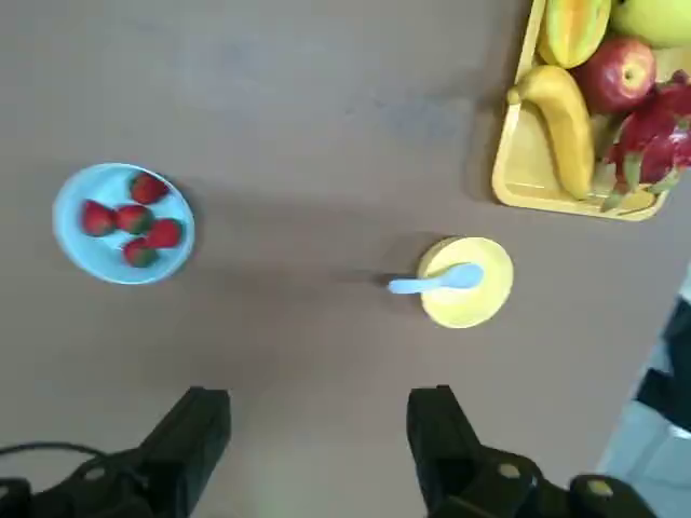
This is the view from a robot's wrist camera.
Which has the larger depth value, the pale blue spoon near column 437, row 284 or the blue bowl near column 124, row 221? the pale blue spoon
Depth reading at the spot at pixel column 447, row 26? 45.5 cm
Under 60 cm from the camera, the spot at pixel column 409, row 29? yes
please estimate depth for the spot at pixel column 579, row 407 68.9 cm
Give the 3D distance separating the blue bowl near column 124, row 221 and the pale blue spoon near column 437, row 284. 34.9 cm
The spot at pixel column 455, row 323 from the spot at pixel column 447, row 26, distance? 34.4 cm
